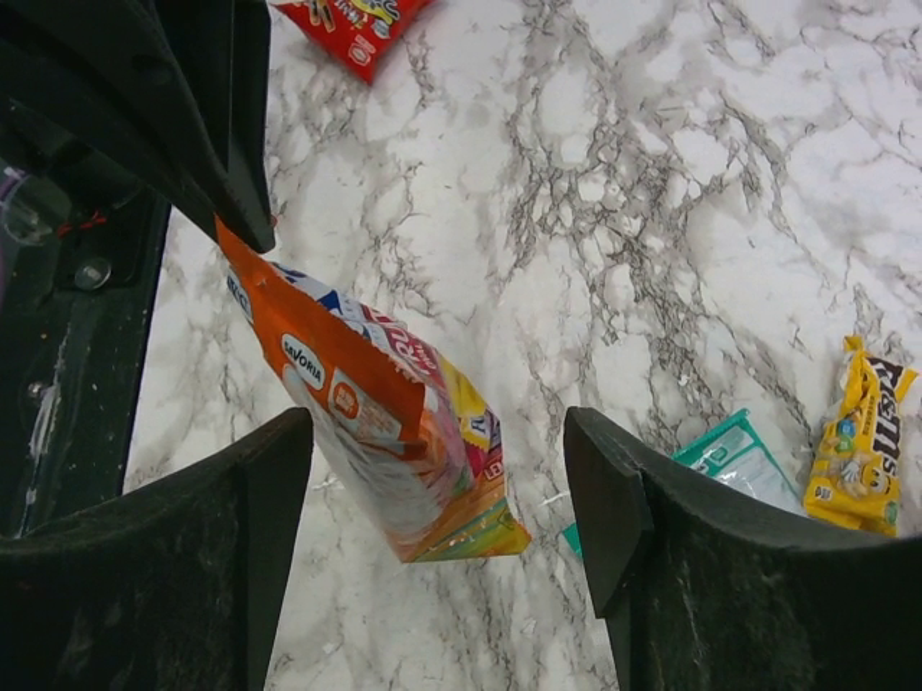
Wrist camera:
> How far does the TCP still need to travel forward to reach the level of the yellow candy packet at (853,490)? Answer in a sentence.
For the fingertips to be even with the yellow candy packet at (853,490), the arm must advance 0.060 metres.
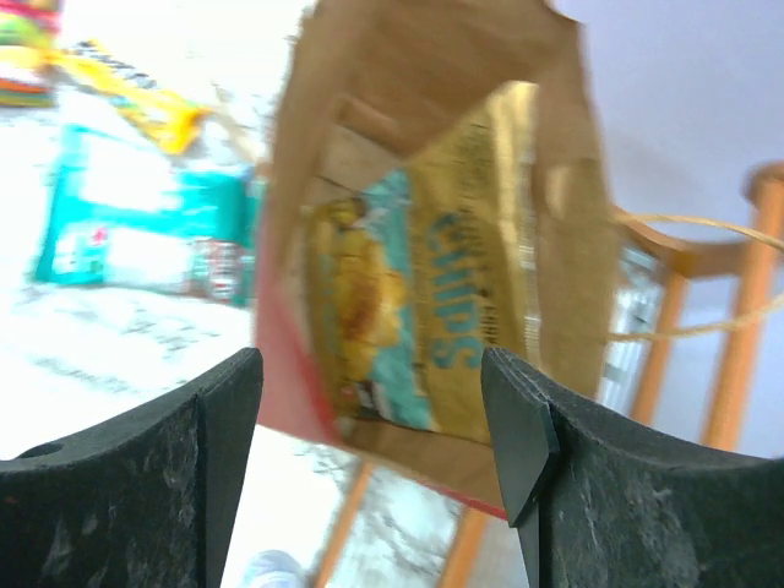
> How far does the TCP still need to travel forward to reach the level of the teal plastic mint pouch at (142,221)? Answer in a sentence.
For the fingertips to be even with the teal plastic mint pouch at (142,221), the arm must advance 0.226 metres.
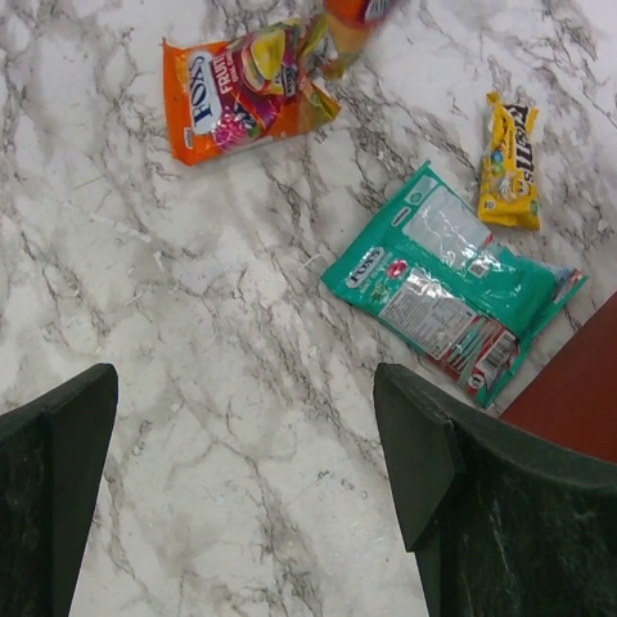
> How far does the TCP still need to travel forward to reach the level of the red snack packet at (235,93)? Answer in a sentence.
For the fingertips to be even with the red snack packet at (235,93), the arm must advance 0.336 metres.
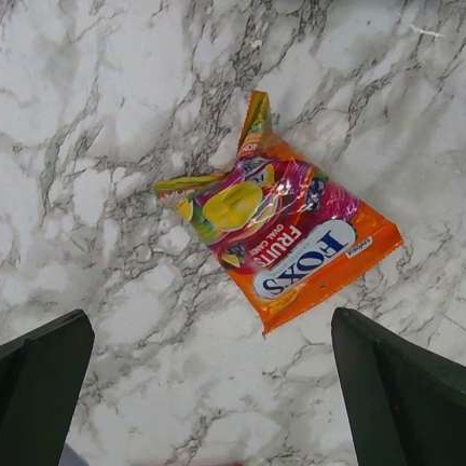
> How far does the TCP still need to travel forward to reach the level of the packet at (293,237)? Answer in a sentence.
For the fingertips to be even with the packet at (293,237), the arm must advance 0.131 metres.
